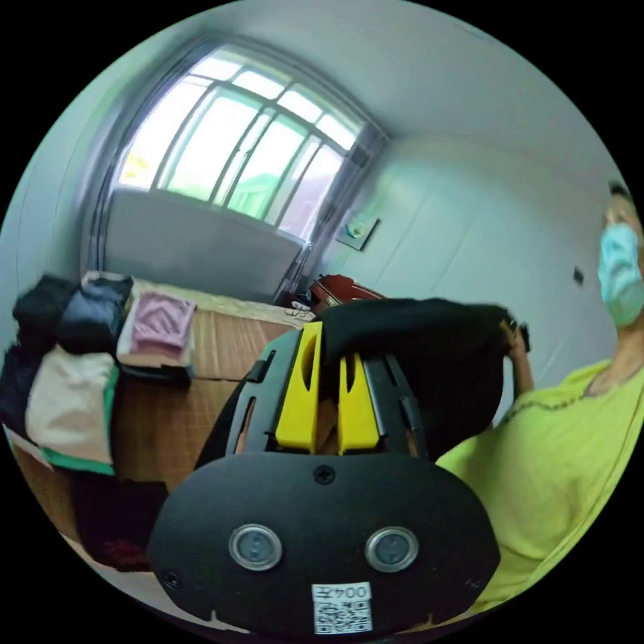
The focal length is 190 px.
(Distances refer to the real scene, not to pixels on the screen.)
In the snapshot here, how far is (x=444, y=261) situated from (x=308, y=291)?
5.386 feet

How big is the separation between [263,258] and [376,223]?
1.40 metres

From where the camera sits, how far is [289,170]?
1.71m

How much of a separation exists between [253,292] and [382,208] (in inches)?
74.34

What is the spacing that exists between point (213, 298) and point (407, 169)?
2486mm

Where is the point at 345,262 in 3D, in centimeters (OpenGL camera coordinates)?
(23.3, 79.3, -220.1)

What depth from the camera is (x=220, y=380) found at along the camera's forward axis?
785mm

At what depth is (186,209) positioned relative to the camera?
1.33m

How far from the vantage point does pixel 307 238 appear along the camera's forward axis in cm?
235.0

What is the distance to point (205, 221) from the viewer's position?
1517mm

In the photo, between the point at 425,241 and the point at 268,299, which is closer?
the point at 425,241

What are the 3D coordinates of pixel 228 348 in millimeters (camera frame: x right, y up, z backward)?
(-564, -119, -1001)

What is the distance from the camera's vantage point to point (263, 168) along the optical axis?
1.56 m

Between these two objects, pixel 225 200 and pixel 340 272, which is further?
pixel 340 272

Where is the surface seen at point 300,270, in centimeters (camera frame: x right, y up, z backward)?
(-34.3, 76.0, -242.0)

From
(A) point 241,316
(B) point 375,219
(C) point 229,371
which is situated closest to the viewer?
(C) point 229,371

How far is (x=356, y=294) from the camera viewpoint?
195.2cm

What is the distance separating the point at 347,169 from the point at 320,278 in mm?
1518

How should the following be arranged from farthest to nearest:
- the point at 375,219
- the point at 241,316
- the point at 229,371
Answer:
the point at 375,219 → the point at 241,316 → the point at 229,371

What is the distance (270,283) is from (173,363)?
2011 millimetres

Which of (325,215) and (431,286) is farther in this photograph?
(325,215)

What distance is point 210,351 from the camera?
90.3 centimetres

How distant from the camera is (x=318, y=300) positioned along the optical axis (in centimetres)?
217.5
